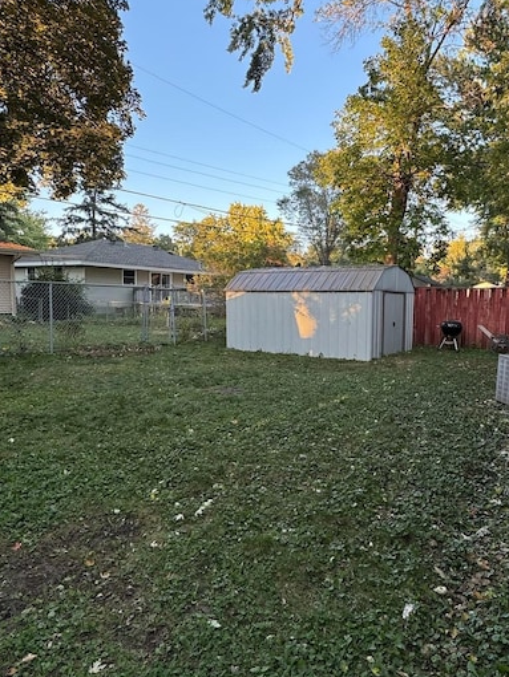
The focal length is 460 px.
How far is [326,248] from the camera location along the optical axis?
33598mm

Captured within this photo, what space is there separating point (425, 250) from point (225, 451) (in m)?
14.9

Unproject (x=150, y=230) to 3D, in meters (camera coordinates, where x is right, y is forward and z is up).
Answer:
(-10.43, 49.94, 11.42)

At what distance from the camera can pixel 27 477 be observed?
12.9ft

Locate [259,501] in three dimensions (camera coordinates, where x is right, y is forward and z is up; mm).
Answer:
(63, 3324, -1155)

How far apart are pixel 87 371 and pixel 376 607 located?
7697mm

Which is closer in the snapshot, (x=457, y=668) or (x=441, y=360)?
(x=457, y=668)

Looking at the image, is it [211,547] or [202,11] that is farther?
[202,11]

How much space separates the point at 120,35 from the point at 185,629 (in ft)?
43.3

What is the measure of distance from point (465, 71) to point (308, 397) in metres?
11.8

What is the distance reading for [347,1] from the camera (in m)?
10.5

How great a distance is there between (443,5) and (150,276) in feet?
68.2

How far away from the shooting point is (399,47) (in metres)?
12.8

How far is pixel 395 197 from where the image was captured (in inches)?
569

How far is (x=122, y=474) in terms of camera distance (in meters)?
3.94

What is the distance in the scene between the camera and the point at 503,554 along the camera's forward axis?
249 cm

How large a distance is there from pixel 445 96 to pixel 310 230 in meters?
20.2

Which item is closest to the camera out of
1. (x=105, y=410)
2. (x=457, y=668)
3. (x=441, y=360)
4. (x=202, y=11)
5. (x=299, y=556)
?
(x=457, y=668)

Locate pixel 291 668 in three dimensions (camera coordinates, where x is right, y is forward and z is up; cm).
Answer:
(16, 187, -133)

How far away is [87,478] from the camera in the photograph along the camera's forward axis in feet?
12.7

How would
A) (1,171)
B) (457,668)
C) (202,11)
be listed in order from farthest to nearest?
(1,171)
(202,11)
(457,668)

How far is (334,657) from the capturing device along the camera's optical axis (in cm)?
190

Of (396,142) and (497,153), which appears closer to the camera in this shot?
(497,153)
